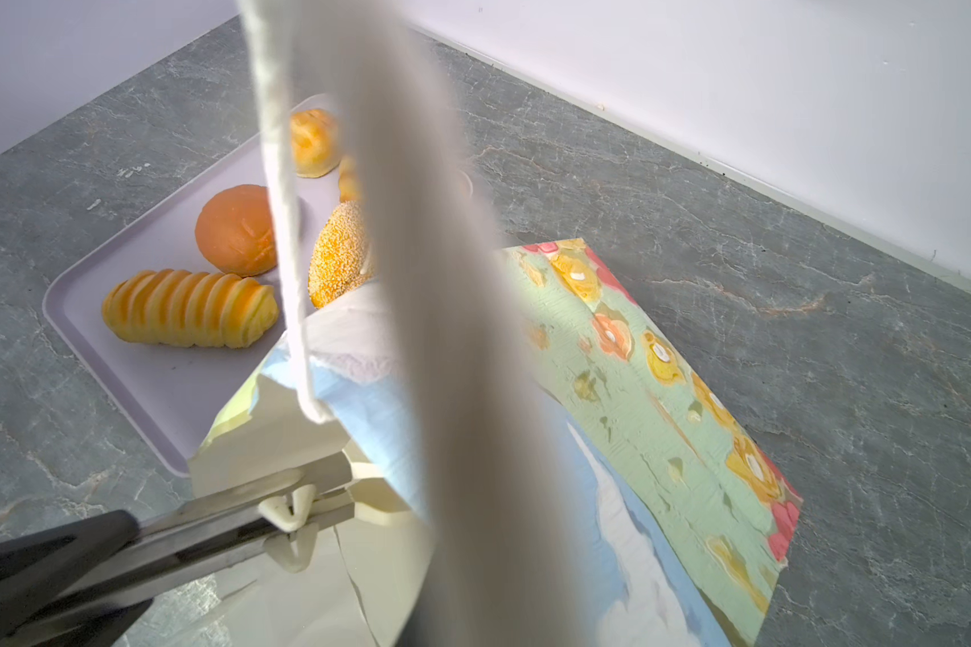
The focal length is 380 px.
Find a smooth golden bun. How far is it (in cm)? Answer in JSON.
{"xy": [315, 135], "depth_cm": 43.2}
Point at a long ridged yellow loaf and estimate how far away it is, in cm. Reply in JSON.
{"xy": [182, 308], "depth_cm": 33.8}
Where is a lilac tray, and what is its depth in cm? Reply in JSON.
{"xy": [171, 387], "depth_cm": 34.7}
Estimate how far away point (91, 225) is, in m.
0.43
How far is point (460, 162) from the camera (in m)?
0.48
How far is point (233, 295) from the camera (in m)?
0.34
